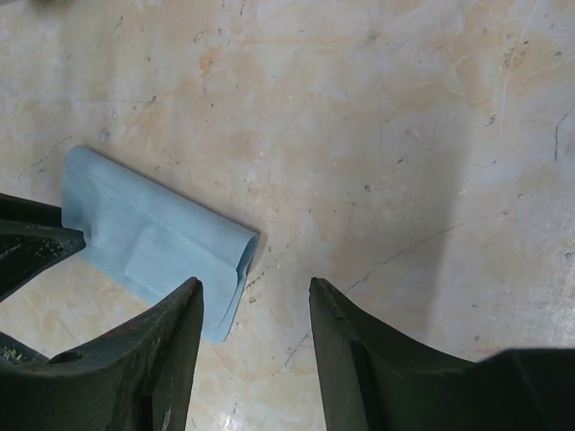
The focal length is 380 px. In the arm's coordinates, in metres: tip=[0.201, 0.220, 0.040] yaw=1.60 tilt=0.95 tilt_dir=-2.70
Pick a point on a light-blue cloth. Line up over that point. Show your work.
Light-blue cloth: pixel (151, 239)
Where the gripper would land: (291, 274)
Error right in the image ≈ -0.087 m
Error up in the image ≈ 0.015 m
Image right, in the arm's axes = (cos(yaw), sin(yaw)) = (cos(1.60), sin(1.60)) = (-0.029, 1.000)
Image up, in the arm's axes = (-sin(yaw), cos(yaw)) = (-1.000, -0.029)
Move = error right · image right + error up · image up = -0.087 · (-0.029, 1.000) + 0.015 · (-1.000, -0.029) = (-0.012, -0.087) m
Goal = tip + move = (0.201, 0.220) + (-0.012, -0.087) = (0.189, 0.133) m
Length of the move = √((-0.012)² + (-0.087)²) = 0.088 m
Lined up before the move (within 0.02 m)? 0.088 ≥ 0.02, so no
